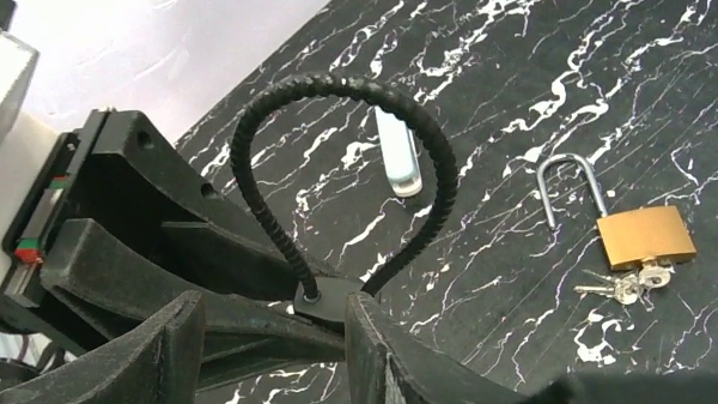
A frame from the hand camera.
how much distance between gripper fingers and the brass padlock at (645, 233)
About 0.374 m.
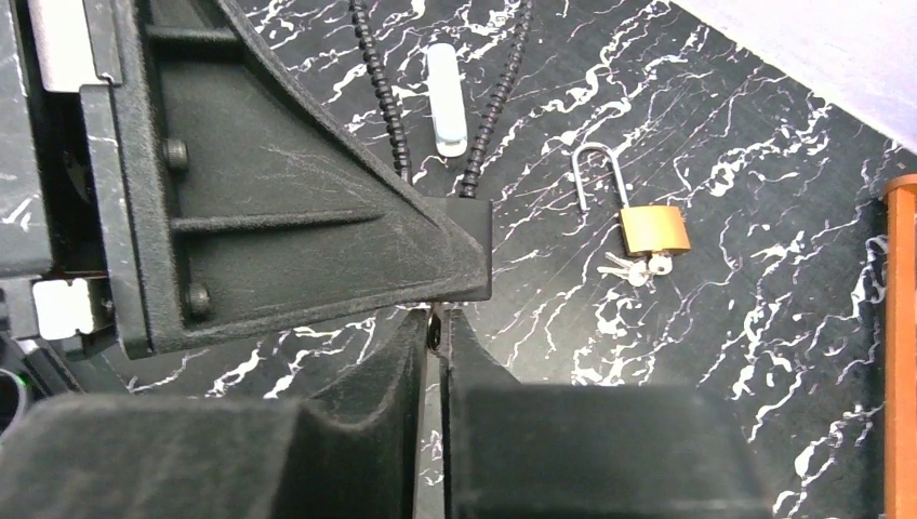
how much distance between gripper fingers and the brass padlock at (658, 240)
About 0.334 m.
